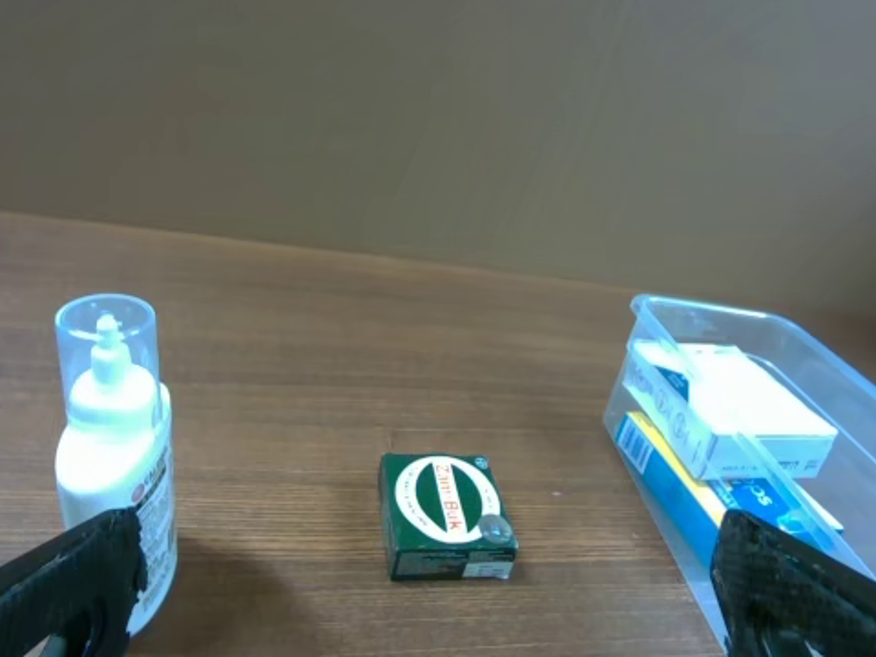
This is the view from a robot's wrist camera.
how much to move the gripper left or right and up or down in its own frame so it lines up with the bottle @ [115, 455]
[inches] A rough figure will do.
4 to the left and 2 down
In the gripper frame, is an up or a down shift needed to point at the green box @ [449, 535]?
down
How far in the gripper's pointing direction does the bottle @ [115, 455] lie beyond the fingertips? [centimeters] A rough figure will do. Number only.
9
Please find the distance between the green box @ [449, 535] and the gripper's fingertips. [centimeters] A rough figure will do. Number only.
20
